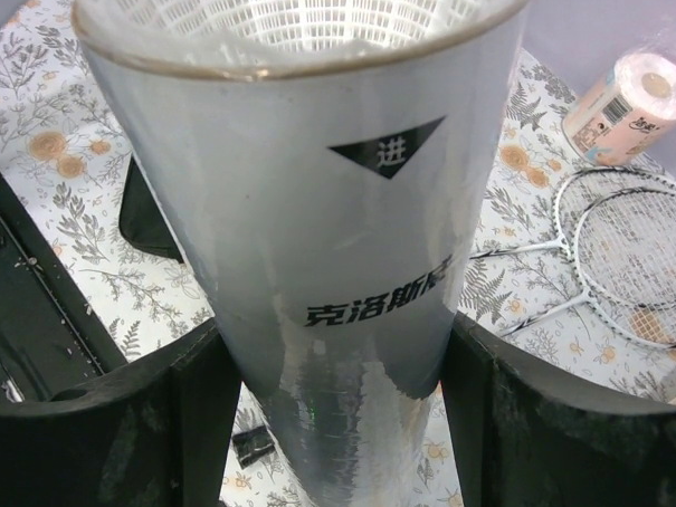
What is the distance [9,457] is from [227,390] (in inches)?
2.99

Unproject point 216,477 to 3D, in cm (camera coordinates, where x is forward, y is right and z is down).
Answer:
(11.3, -3.2, 5.8)

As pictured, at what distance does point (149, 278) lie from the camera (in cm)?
45.3

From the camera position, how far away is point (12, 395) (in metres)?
0.39

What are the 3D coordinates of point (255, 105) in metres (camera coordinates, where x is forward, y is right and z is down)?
(0.053, -0.010, -0.018)

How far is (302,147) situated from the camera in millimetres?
57

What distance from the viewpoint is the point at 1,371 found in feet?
1.30

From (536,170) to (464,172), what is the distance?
1.890 feet

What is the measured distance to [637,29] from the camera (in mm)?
560

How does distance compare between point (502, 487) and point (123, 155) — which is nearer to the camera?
point (502, 487)

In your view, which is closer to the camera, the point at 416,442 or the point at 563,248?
the point at 416,442

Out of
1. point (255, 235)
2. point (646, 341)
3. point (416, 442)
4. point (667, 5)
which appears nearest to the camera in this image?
point (255, 235)

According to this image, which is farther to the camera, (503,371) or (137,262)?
(137,262)

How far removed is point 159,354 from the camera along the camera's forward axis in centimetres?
9.9

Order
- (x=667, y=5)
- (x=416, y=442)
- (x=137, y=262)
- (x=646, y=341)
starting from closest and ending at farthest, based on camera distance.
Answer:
(x=416, y=442)
(x=137, y=262)
(x=646, y=341)
(x=667, y=5)

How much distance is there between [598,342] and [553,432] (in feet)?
1.67

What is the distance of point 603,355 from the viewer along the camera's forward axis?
1.589 feet

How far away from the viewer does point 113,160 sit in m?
0.50

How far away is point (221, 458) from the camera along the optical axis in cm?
11.8

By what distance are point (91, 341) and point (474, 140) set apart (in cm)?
44.9

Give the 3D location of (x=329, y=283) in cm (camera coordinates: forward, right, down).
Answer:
(7.5, -0.2, 0.5)

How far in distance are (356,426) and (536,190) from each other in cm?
53.6

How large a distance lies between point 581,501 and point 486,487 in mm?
37
